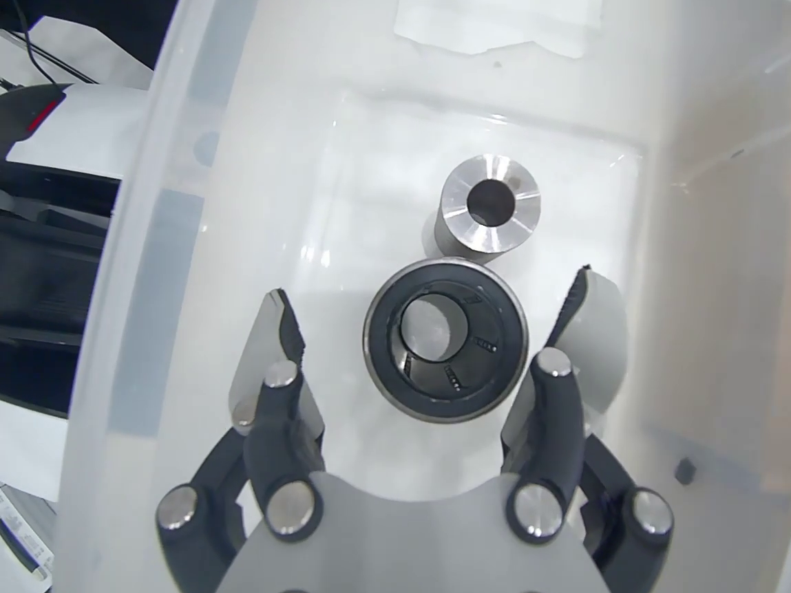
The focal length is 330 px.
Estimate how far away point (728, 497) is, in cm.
9.6
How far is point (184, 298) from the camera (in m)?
0.098
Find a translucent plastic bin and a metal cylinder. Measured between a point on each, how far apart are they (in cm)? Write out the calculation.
Translucent plastic bin: at (702, 160), depth ≈ 13.9 cm
Metal cylinder: at (491, 198), depth ≈ 12.6 cm
Offset in the image plane ≈ 10.1 cm
Depth offset = 13.9 − 12.6 = 1.3 cm
Distance = √(offset in the image plane² + depth offset²) = √(10.1² + 1.3²) = 10.2 cm
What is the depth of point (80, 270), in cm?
43.2
